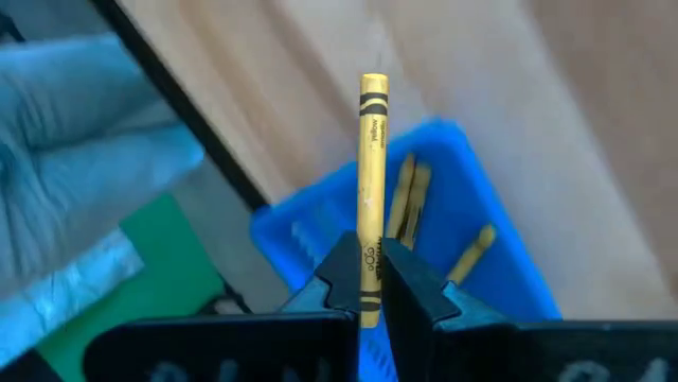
What's the distance from my viewpoint to the yellow crayon located at (370,181) (cm)? Answer: Approximately 9.8 cm
Give the range difference of the point at (43,312) relative to the point at (242,81). In cm, please. Answer: Approximately 118.4 cm
the depth at the point at (134,272) (cm)? Answer: Approximately 162.7 cm
